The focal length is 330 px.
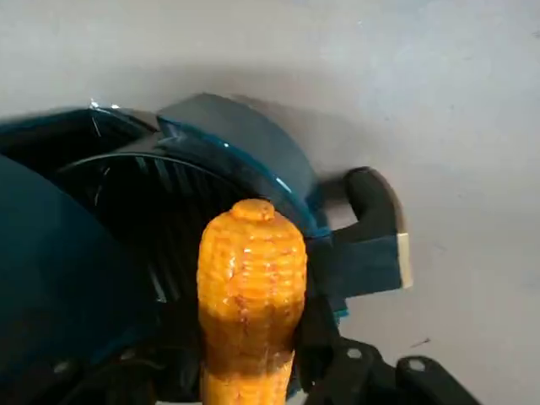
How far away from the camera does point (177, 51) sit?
0.259 m

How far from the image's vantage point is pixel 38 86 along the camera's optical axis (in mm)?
283

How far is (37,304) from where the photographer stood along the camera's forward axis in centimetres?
13.4

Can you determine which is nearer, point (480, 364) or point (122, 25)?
point (122, 25)

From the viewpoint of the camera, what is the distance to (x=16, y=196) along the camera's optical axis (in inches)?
5.93

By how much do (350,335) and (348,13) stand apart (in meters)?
0.301

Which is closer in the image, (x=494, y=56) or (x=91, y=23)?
(x=494, y=56)

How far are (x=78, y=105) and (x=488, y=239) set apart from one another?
382 millimetres

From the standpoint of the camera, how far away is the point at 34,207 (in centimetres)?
15.3

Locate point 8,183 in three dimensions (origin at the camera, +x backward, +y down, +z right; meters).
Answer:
(-0.152, -0.011, -0.125)

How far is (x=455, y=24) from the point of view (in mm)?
232

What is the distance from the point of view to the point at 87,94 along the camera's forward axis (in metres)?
0.281

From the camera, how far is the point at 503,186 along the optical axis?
27.0cm

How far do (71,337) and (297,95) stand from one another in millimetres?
218

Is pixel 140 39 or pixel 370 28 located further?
pixel 140 39

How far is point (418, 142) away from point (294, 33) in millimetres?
131

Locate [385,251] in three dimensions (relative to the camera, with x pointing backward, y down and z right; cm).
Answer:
(-17.1, 2.4, 5.9)
